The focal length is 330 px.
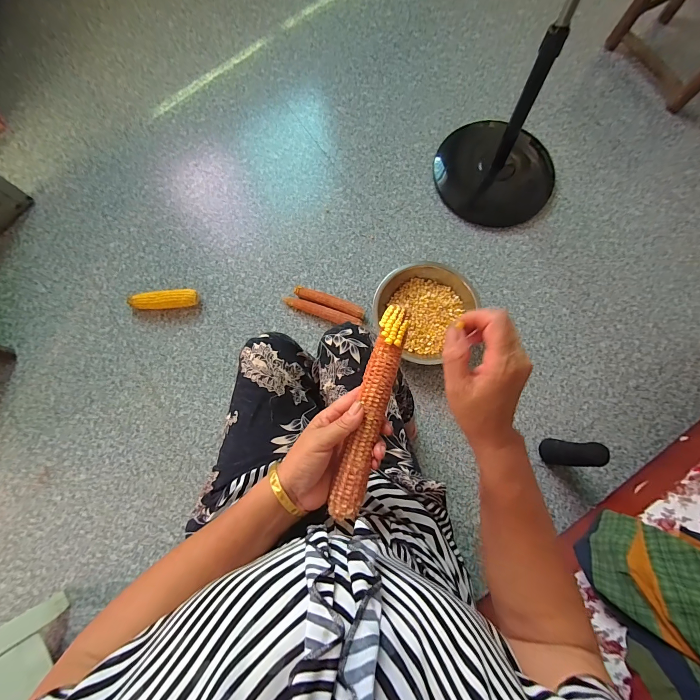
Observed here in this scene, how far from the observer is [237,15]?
124.6 centimetres

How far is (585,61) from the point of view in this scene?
120.2 centimetres

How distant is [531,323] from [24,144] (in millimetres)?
1731

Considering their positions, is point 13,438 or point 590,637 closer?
point 590,637

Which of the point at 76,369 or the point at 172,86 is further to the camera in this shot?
the point at 172,86

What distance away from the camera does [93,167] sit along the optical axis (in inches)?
43.19

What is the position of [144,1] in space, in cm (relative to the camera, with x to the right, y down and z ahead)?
(-79.7, -135.4, 129.2)

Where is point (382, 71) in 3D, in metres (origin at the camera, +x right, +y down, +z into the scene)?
(0.113, -0.976, 1.166)

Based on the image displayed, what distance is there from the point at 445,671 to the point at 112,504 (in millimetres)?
944

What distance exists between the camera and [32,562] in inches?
31.06

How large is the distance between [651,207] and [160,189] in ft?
5.062

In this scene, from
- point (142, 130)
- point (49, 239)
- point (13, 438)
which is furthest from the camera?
point (142, 130)

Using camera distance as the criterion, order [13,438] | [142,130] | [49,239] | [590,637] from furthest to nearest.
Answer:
[142,130], [49,239], [13,438], [590,637]

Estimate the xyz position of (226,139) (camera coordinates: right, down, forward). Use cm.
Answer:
(-41.3, -70.5, 111.4)

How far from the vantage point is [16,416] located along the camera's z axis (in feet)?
2.882

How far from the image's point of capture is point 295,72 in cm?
118.3

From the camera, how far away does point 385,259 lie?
994 mm

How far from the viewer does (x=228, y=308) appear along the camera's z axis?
0.964 meters

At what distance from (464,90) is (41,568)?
1841 mm

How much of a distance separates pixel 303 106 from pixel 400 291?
2.516 ft

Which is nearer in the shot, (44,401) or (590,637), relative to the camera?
(590,637)

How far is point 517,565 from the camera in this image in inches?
11.43

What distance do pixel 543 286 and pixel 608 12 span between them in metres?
1.191
